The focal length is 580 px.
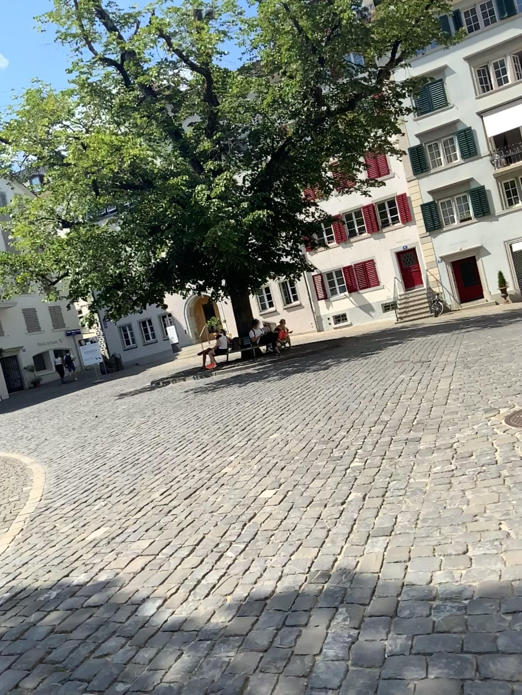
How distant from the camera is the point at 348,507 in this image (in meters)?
3.82

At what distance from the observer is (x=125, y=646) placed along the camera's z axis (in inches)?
109

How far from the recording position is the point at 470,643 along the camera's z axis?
2.19m

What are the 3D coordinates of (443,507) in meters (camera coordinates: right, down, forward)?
(1.09, 0.97, 3.49)

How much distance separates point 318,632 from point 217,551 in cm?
123

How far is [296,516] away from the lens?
388 centimetres

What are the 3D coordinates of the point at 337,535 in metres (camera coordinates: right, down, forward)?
(0.44, 1.12, 3.44)

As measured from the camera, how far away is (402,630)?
237 cm

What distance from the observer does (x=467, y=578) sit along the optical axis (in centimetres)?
266

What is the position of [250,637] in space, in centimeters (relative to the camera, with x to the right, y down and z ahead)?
(-5, 130, 259)

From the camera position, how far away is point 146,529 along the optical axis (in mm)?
4285

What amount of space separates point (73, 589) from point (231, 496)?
147cm

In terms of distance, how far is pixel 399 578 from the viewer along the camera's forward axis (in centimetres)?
279

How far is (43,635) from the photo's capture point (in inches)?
118
